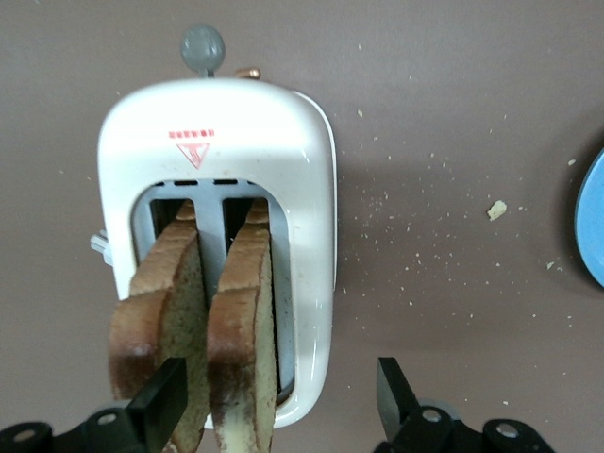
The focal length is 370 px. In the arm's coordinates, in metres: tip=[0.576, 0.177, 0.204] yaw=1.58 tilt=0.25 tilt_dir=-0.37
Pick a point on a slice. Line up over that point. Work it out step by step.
Slice: at (242, 360)
Where the gripper would land: (294, 311)
Gap right in the picture ≈ -0.012 m
Gap up in the picture ≈ 0.019 m (as if seen from straight overhead; perspective puts the point's pixel below the landing spot)
Picture right, in the arm's axes = (cos(yaw), sin(yaw)) = (cos(1.58), sin(1.58)) = (-0.009, 1.000)
Picture up, in the arm's axes = (-sin(yaw), cos(yaw)) = (-1.000, -0.009)
Move = gap right × picture right + gap up × picture up = -0.012 × (-0.009, 1.000) + 0.019 × (-1.000, -0.009) = (-0.019, -0.012) m
New position = tip + move = (0.576, 0.177) + (-0.019, -0.012) = (0.557, 0.165) m
Distance to move = √((-0.019)² + (-0.012)²) = 0.022 m
Lined up already (within 0.02 m)? 0.022 ≥ 0.02, so no
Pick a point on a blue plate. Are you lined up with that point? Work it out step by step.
Blue plate: at (590, 205)
Where the gripper would land: (294, 311)
Gap right in the picture ≈ 0.248 m
Gap up in the picture ≈ 0.026 m
Picture right, in the arm's axes = (cos(yaw), sin(yaw)) = (cos(1.58), sin(1.58)) = (-0.009, 1.000)
Picture up, in the arm's axes = (-sin(yaw), cos(yaw)) = (-1.000, -0.009)
Move = gap right × picture right + gap up × picture up = 0.248 × (-0.009, 1.000) + 0.026 × (-1.000, -0.009) = (-0.028, 0.248) m
New position = tip + move = (0.576, 0.177) + (-0.028, 0.248) = (0.548, 0.425) m
Distance to move = √((-0.028)² + 0.248²) = 0.250 m
Lined up (within 0.02 m)? 0.250 ≥ 0.02, so no
